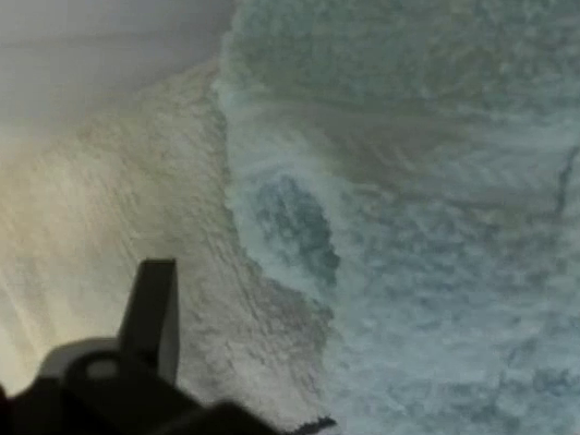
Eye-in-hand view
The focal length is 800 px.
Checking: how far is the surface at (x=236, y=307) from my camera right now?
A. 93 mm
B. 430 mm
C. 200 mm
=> C.
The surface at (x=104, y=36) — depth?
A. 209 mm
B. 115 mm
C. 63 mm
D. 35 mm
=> A.
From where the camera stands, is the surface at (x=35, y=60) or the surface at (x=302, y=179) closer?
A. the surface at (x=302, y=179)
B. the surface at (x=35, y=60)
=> A.
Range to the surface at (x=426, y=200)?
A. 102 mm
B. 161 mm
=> B.
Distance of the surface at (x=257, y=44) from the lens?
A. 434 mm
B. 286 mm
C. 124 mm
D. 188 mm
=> D.
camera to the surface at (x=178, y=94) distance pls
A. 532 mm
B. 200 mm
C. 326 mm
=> B.
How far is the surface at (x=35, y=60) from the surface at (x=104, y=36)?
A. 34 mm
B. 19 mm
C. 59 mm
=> B.
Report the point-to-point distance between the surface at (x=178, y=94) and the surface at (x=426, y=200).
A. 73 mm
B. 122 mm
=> A.
